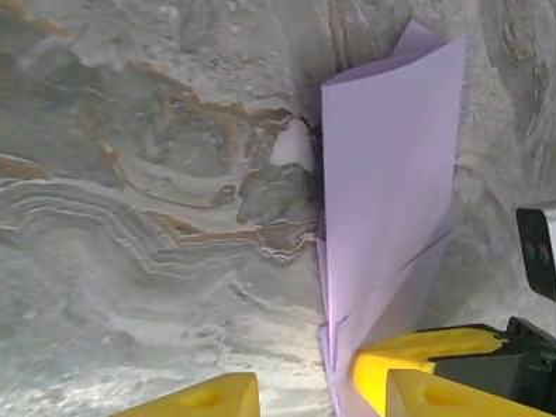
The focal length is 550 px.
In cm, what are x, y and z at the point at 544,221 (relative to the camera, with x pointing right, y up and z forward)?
(11.4, -0.6, 22.9)

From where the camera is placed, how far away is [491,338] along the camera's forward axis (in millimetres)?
242

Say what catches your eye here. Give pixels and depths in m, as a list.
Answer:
- paper (396,176): 0.236 m

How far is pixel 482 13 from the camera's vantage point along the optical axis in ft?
0.87

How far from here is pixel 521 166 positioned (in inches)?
12.78

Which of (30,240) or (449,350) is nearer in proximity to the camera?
(30,240)

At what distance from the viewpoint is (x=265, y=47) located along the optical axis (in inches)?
7.21

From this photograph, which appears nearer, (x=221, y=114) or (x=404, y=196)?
(x=221, y=114)

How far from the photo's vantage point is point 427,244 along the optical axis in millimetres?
271

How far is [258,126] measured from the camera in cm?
18.8

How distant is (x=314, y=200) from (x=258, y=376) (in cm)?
7.0

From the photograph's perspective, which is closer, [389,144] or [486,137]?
[389,144]

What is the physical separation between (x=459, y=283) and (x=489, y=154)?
73 mm

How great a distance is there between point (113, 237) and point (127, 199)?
12 mm

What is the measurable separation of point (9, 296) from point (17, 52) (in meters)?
0.06

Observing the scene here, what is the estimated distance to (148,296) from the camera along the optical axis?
0.569ft

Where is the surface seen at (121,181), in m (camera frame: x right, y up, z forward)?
(-0.044, 0.008, 0.160)

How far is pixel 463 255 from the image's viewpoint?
29.9 centimetres
